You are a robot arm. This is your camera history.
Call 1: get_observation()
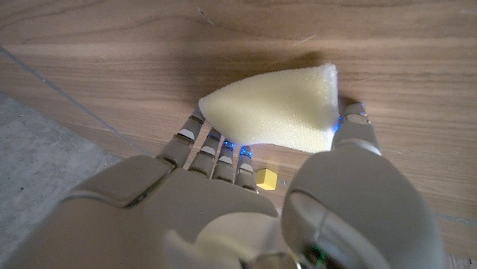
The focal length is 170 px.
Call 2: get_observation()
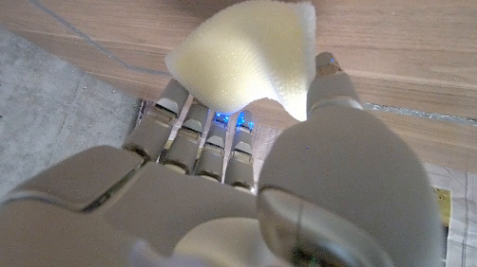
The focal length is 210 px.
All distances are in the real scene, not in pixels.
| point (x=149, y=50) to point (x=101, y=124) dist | 43.4 centimeters. |
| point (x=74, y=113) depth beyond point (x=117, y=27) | 28.0 centimeters. |
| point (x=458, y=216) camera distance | 44.2 centimeters. |
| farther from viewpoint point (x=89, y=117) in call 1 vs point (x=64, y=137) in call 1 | Point (x=64, y=137) in call 1. |
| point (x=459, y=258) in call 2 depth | 43.1 centimeters. |
